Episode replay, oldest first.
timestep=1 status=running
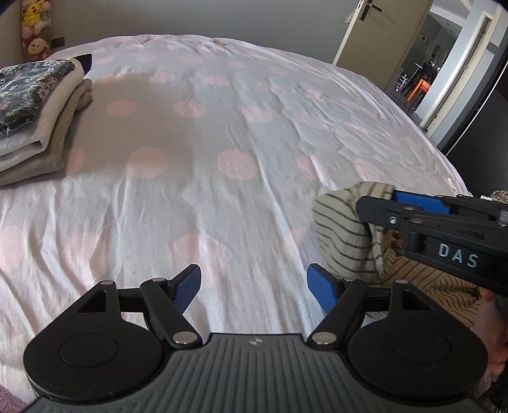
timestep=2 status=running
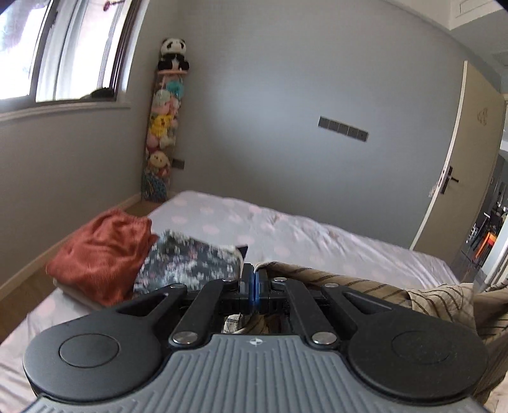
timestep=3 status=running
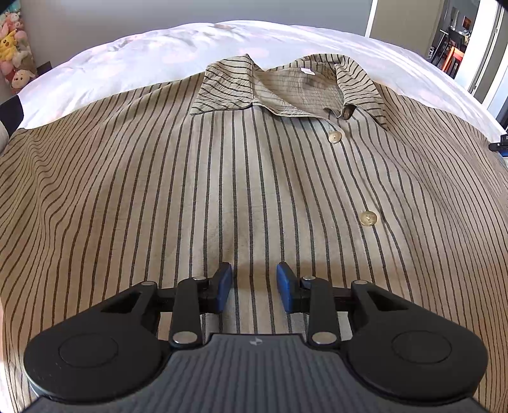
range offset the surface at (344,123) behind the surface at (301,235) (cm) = 7.1
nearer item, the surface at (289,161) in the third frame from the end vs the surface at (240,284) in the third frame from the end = surface at (240,284) in the third frame from the end
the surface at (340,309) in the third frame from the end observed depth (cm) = 7.6
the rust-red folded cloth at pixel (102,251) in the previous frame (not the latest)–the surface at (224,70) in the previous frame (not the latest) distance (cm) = 177.4
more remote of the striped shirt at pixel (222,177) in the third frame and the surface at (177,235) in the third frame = striped shirt at pixel (222,177) in the third frame
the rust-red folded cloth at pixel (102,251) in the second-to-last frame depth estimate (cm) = 49.3
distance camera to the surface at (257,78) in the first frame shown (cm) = 64.8
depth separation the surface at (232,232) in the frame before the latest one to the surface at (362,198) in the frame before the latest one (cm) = 92.0
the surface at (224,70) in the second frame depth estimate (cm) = 170.5
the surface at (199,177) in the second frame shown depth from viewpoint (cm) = 210.7
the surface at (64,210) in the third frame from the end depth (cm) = 26.2
